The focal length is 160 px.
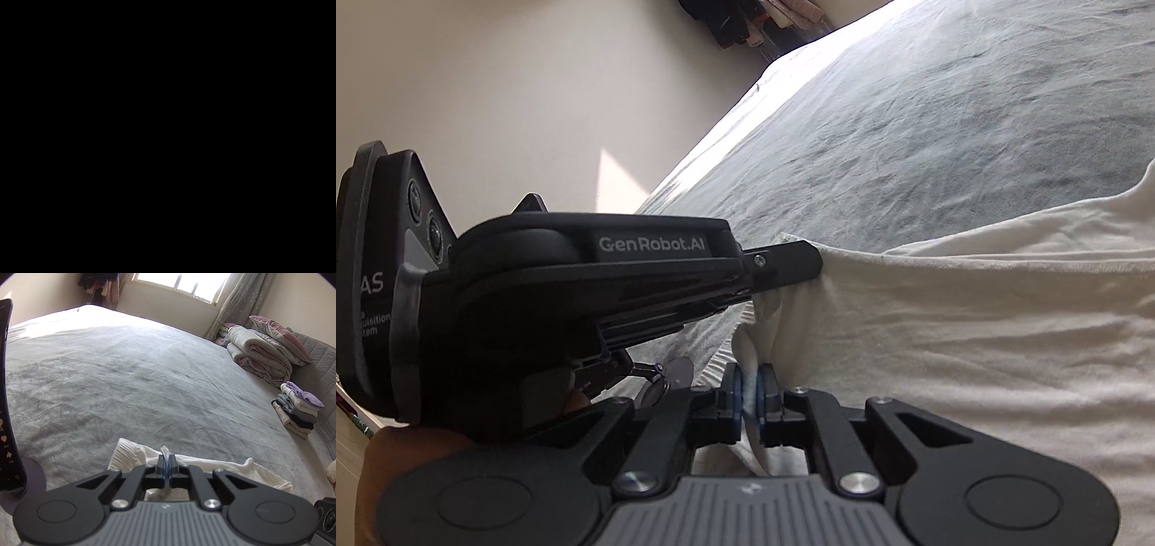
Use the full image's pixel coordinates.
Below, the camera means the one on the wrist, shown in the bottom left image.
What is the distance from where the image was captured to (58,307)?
1.282 m

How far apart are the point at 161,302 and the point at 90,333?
2046 millimetres

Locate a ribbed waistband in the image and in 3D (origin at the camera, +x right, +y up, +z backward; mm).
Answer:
[121, 455], at (-51, -41, -175)

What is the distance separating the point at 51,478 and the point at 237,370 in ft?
3.222

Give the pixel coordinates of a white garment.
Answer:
[227, 468]

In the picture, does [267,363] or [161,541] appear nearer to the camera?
[161,541]

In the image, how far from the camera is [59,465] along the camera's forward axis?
163mm

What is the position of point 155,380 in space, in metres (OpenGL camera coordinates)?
(-0.027, 0.104, -0.398)

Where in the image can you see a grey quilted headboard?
(319, 363)

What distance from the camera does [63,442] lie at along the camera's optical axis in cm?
18.8

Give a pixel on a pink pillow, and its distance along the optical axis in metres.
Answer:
(280, 333), 0.800 metres

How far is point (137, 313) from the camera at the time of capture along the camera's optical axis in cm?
204.8

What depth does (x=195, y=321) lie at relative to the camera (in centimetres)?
211.0

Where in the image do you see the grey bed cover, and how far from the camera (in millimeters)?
(130,382), 354 millimeters

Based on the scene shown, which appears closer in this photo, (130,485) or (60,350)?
(130,485)

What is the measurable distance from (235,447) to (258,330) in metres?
1.507

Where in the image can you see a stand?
(34,477)

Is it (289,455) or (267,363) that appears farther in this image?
(267,363)

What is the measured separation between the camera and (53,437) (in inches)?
7.35

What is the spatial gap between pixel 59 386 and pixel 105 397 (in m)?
0.105

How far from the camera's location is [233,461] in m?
0.278

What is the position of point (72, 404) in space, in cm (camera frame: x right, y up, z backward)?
(-16.4, 2.9, -24.0)

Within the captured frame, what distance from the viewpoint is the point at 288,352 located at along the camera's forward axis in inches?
33.93
